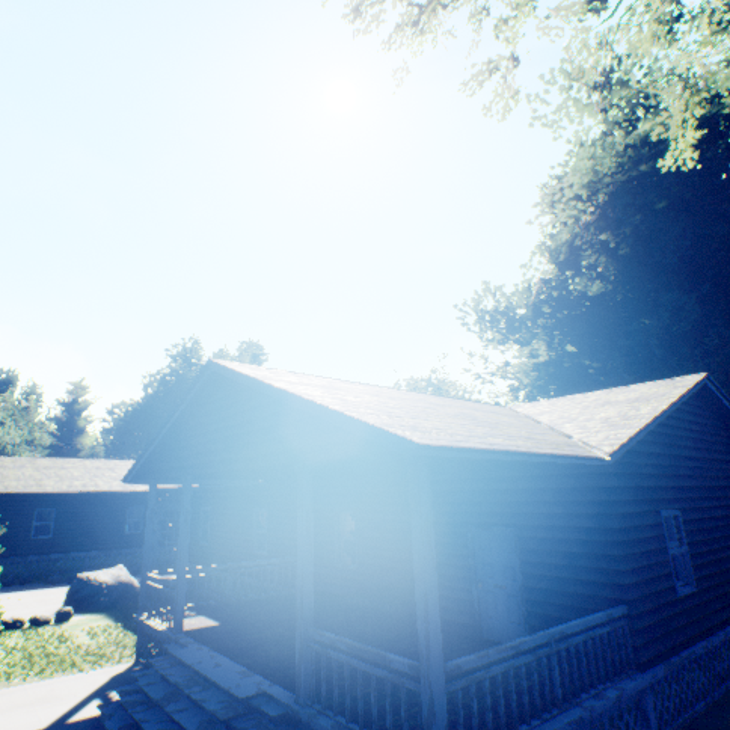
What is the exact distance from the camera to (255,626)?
37.9 feet

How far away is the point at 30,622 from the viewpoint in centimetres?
1540

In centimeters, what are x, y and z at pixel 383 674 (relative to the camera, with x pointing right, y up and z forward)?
(20, -379, 606)

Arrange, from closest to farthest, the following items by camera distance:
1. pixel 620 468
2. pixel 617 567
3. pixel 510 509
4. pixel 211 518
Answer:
1. pixel 617 567
2. pixel 620 468
3. pixel 510 509
4. pixel 211 518

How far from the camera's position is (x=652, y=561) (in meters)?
9.68

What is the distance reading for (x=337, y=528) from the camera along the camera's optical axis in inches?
579

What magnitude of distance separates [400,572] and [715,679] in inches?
259

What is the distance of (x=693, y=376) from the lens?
12864mm

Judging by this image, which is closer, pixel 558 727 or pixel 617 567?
pixel 558 727

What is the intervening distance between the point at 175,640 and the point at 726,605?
1219 centimetres

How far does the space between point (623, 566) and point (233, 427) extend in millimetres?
7644

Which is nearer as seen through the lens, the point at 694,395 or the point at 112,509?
the point at 694,395

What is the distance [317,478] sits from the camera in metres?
15.7

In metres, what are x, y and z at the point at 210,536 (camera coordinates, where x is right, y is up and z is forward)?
(-6.84, -7.51, 20.91)

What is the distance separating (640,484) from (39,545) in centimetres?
2948

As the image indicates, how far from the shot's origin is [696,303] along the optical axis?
23371mm

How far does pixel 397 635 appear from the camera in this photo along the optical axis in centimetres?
1072

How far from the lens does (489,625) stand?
1069cm

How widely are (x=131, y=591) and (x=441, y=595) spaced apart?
1346 centimetres

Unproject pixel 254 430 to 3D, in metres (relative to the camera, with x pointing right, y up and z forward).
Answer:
(-2.18, -1.27, 9.25)

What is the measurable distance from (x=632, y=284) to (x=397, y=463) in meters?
22.0

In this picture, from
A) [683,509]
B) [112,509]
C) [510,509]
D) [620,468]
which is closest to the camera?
[620,468]

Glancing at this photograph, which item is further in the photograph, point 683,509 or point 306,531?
point 683,509
